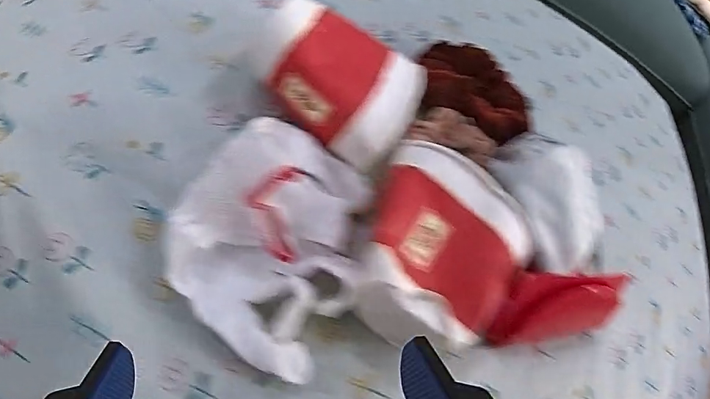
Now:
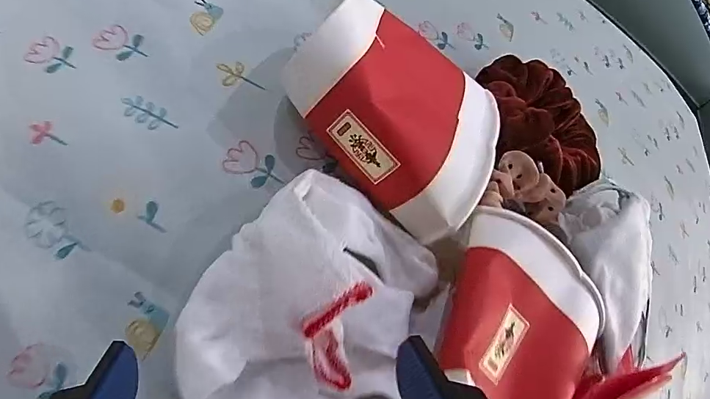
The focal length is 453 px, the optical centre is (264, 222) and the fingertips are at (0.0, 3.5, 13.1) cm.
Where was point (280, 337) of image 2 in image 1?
[240, 222]
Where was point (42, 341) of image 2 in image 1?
[71, 231]
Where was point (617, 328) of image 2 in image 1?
[553, 249]
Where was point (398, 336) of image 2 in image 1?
[337, 231]
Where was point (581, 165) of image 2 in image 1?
[510, 121]
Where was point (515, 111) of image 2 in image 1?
[446, 80]
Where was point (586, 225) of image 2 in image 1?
[510, 161]
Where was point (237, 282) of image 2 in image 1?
[211, 189]
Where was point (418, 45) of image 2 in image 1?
[351, 31]
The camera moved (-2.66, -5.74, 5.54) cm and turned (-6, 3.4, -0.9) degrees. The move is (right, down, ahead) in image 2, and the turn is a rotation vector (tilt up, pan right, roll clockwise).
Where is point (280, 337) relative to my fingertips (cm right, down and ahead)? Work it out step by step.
Match in image 1: (240, 222)
Lens distortion: small
Corrected for the turn = (240, 222) rotated by (6, -3.4, 0.9) degrees = (213, 174)
Parallax in y = 174 − 337 = -163 px
Pixels from centre = 174 − 222 = -48 px
Depth = (focal length × move down − pixels from centre × move ahead) ÷ parallax = (453 × (-5.74) − (-48) × 5.54) ÷ (-163) = (-2600.22 − (-265.92)) ÷ (-163) = -2334.3 ÷ (-163) = 14.3 cm
Right of the camera = (x − centre x) × depth ÷ focal length = (280 − 264) × 14.3 ÷ 453 = 0.5 cm
Down from the camera = (y − centre y) × depth ÷ focal length = (337 − 222) × 14.3 ÷ 453 = 3.6 cm
From the fingertips = (right, down, depth) − fingertips = (0.5, 3.6, 14.3) − (0.0, 3.5, 13.1) = (0.5, 0.1, 1.2) cm
Between the fingers? maybe
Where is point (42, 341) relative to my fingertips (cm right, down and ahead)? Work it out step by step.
Match in image 1: (71, 231)
Lens distortion: too large to triangulate
Depth ≈ 13.5 cm
Right of the camera ≈ -7.4 cm
Down from the camera ≈ 4.0 cm
From the fingertips = (right, down, depth) − fingertips = (-7.4, 4.0, 13.5) − (0.0, 3.5, 13.1) = (-7.4, 0.5, 0.4) cm
Between the fingers? no
